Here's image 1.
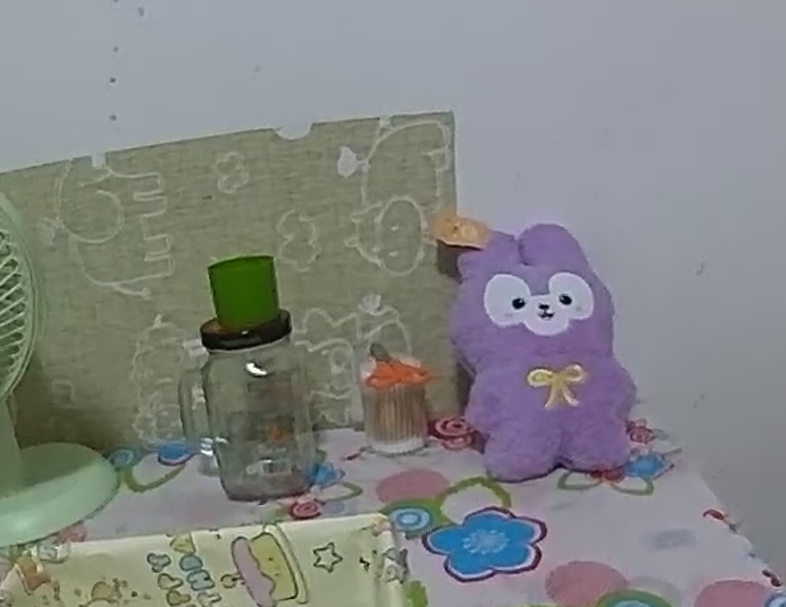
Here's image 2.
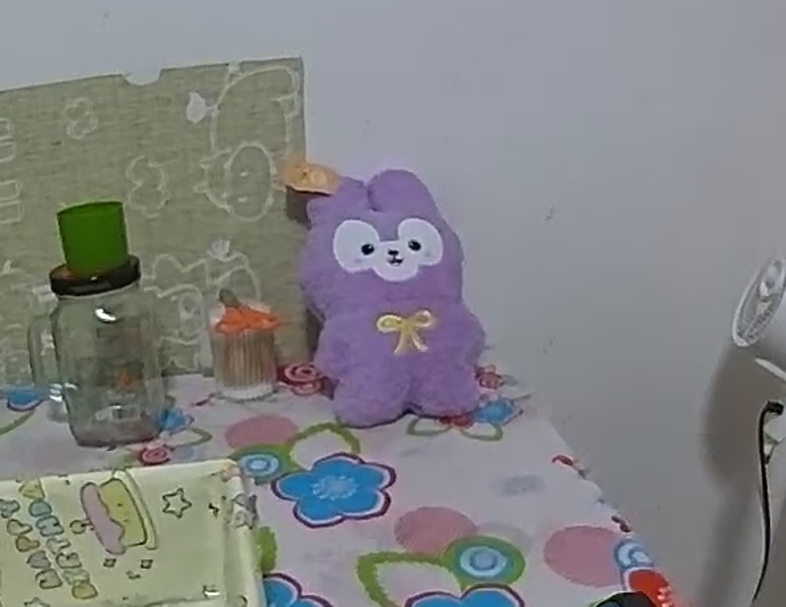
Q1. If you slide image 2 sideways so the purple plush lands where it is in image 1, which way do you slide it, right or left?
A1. Right.

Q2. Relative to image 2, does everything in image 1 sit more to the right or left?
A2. Right.

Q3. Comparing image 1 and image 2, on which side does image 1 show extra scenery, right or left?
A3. Left.

